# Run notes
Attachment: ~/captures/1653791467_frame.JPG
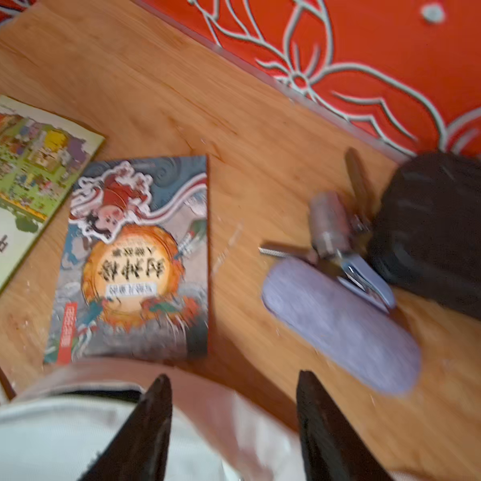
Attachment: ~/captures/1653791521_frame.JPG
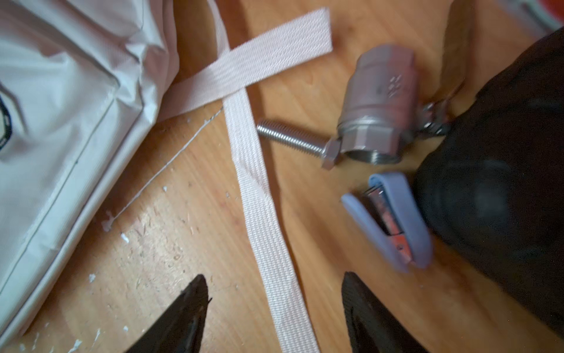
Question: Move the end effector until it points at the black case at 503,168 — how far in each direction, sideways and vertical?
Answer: 10.1 cm to the right, then 4.9 cm up

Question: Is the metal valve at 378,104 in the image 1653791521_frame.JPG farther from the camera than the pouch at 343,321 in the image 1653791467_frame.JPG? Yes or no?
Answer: no

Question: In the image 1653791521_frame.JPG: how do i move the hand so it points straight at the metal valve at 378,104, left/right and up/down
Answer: 6.2 cm to the right, then 6.8 cm up

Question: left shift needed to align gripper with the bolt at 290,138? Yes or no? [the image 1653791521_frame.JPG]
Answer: no

